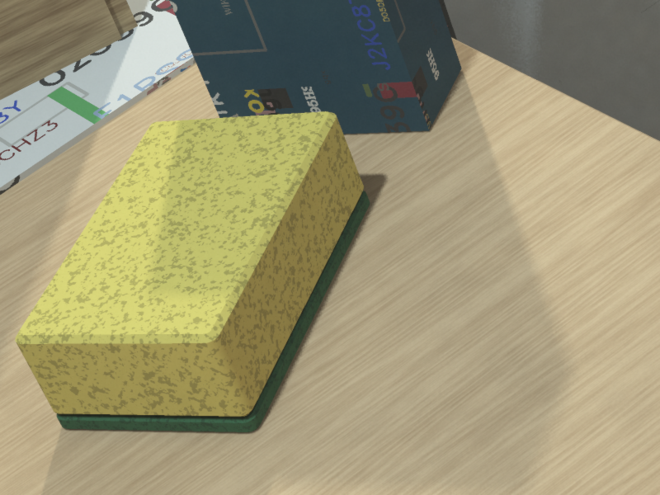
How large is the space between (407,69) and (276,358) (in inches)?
5.10

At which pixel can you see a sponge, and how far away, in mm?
(197, 275), 643 mm

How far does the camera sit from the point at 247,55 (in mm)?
746

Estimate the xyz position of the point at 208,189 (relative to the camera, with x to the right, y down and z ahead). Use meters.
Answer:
(-0.040, -0.019, 0.680)

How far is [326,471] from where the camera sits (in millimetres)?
615

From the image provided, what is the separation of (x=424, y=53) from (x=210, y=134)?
86 millimetres

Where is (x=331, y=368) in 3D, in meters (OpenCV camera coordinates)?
(0.000, 0.038, 0.653)

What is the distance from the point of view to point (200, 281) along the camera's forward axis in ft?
2.100

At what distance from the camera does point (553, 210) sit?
0.680 metres

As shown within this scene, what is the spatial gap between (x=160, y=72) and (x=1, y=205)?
8.8cm

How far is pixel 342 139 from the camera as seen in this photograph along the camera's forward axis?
27.43 inches

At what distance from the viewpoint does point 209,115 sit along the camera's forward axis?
0.797 metres

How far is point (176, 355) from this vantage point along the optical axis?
62.6 cm

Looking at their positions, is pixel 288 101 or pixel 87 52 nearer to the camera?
pixel 288 101

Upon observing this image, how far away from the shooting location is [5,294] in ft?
2.446

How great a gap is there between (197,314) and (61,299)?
0.055 m

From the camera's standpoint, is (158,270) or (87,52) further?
(87,52)
